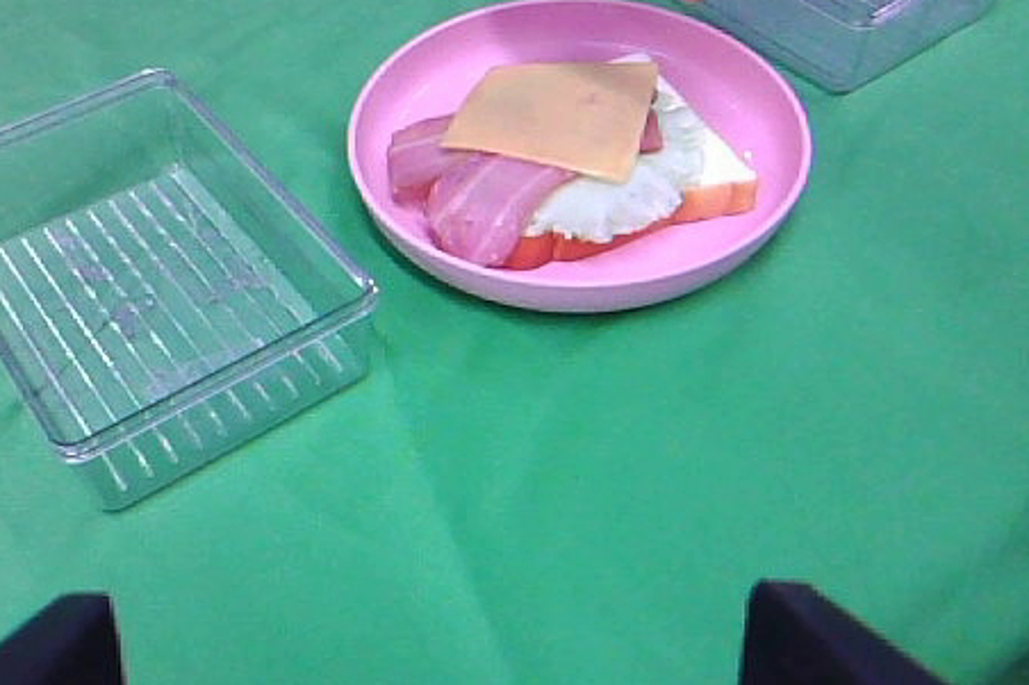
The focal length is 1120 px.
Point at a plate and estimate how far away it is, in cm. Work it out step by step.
Location: (731, 85)
Opposite edges: (349, 153), (811, 153)
Size in the image = 811 - 349 = 462 px
Actual size ≈ 20.8 cm
Distance = focal length × actual size / size in the image = 1120 × 20.8 / 462 = 50.4 cm
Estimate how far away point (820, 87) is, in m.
0.58
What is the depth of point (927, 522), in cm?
41.2
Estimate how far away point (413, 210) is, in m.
0.52
